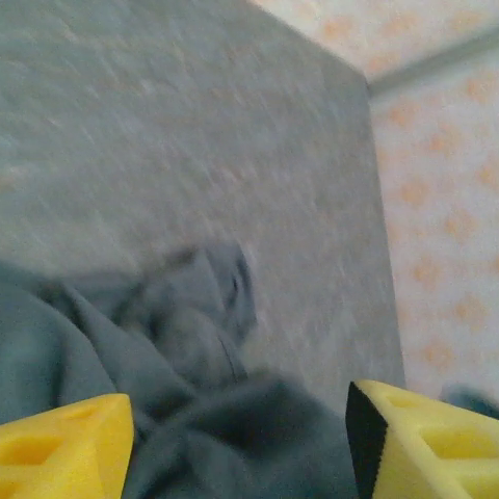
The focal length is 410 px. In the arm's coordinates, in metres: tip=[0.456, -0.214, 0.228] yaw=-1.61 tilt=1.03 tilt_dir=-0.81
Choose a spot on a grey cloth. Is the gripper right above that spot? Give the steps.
Grey cloth: pixel (7, 343)
Going straight down, the gripper lands at: (8, 370)
Offset right in the image ≈ -0.003 m
Offset up in the image ≈ 0.013 m
Image right, in the arm's axes = (cos(yaw), sin(yaw)) = (cos(-1.61), sin(-1.61)) = (-0.039, -0.999)
Image up, in the arm's axes = (-sin(yaw), cos(yaw)) = (0.999, -0.039)
Move = offset right × image right + offset up × image up = -0.003 × (-0.039, -0.999) + 0.013 × (0.999, -0.039) = (0.013, 0.002) m
Goal = tip + move = (0.456, -0.214) + (0.013, 0.002) = (0.469, -0.212) m
Distance to move = √(0.013² + 0.002²) = 0.013 m
Lined up (within 0.02 m)? 0.013 < 0.02, so yes
